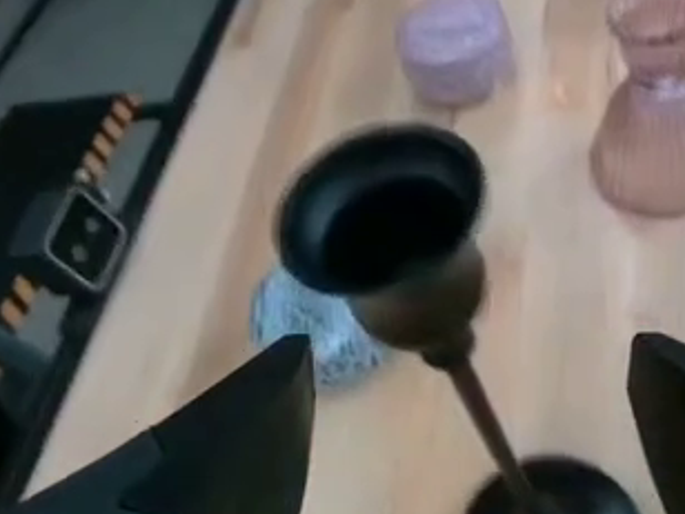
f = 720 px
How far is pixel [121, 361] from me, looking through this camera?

39.0 cm

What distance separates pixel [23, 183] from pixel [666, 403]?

214.9 cm

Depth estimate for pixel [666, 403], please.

9.1 cm

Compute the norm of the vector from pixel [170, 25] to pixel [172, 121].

196.1 cm

